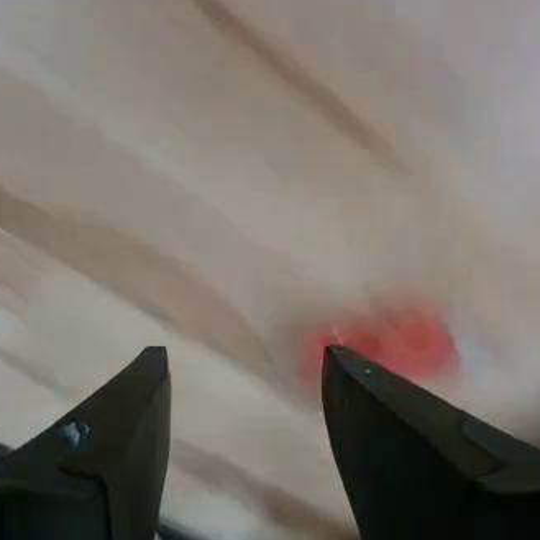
The approach-axis offset between the TCP and the red candy at (394, 343) is 6 cm.
Relative to my fingers, the red candy at (394, 343) is on my right.
